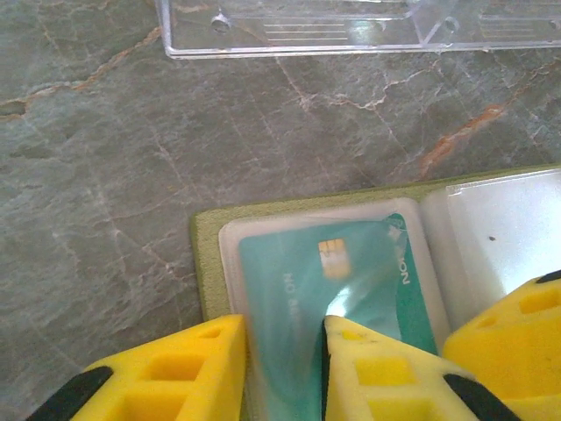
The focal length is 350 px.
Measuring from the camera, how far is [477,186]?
11.8 centimetres

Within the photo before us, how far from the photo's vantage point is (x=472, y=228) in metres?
0.113

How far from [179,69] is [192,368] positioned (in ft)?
0.288

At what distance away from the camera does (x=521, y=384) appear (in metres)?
0.083

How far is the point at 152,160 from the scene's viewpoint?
0.332 ft

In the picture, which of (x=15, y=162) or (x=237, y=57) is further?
(x=237, y=57)

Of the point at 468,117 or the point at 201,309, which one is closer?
the point at 201,309

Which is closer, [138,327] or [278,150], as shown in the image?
[138,327]

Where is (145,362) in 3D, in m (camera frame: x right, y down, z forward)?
(-0.026, 0.030, 0.069)

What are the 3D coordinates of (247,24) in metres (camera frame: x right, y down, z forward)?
(-0.010, -0.065, 0.119)

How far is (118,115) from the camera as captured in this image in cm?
10.1

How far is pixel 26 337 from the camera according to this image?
0.275 feet

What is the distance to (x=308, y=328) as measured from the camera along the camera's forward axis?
0.095 meters

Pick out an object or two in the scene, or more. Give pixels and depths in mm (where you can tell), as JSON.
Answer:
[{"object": "card holder", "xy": [206, 262], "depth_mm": 98}, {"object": "clear tray", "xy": [299, 35]}, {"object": "teal credit card", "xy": [350, 281], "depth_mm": 101}]

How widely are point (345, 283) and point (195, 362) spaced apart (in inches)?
1.89

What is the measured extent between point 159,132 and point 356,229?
0.217 feet

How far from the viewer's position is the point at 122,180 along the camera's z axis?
0.098 m

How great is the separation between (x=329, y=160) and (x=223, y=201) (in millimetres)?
39
